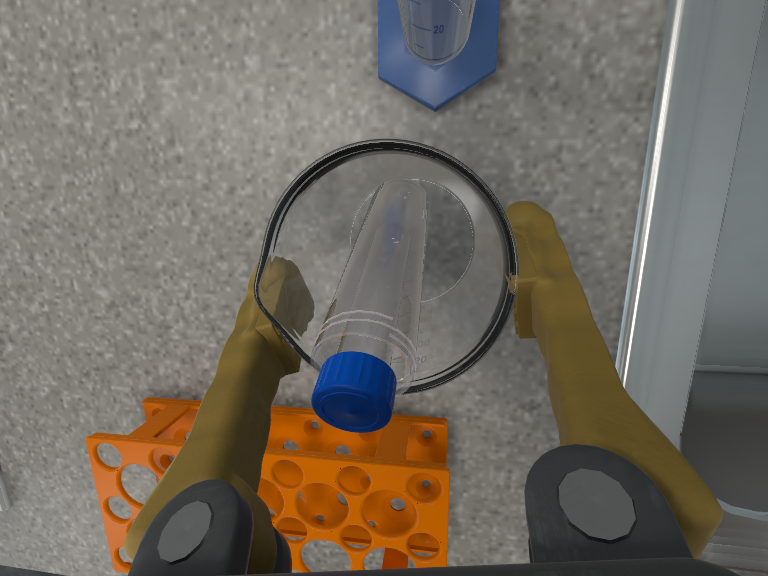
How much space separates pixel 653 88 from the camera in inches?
6.66

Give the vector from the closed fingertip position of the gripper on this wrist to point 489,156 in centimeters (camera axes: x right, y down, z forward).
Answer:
(4.9, -5.9, 5.0)

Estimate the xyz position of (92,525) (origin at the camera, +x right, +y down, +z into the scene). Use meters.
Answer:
(-0.231, 0.188, 0.287)

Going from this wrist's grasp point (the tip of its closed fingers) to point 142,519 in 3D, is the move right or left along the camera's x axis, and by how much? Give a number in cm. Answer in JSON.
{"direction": "left", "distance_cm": 5.0}

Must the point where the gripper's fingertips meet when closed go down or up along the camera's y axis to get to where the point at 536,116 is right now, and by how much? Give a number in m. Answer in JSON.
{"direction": "up", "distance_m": 0.076}

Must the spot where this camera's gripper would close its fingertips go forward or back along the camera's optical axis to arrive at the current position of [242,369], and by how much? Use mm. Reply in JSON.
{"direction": "back", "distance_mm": 39}

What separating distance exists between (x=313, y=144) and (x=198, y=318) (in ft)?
0.430

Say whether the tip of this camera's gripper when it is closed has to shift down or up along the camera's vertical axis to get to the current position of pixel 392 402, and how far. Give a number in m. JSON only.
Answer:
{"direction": "down", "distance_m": 0.036}

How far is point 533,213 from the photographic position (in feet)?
0.367

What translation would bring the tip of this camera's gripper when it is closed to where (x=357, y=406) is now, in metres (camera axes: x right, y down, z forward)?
(-0.011, 0.036, -0.051)

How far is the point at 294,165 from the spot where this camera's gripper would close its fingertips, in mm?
104

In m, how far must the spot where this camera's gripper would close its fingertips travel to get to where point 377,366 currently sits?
0.056

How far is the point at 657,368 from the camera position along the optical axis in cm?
19.5

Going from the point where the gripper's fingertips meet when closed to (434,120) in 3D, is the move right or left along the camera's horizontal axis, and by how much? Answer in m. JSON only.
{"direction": "right", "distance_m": 0.021}

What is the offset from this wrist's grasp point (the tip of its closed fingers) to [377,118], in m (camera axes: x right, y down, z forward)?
(-0.008, -0.080, 0.054)

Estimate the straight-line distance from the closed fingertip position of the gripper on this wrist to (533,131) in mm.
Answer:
108

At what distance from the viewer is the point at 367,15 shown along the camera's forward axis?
18.0 cm

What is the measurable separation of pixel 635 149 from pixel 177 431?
0.320m

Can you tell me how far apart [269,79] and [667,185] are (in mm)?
208

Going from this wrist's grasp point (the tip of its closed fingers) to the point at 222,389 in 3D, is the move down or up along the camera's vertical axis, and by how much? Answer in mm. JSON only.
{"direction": "down", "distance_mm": 34}
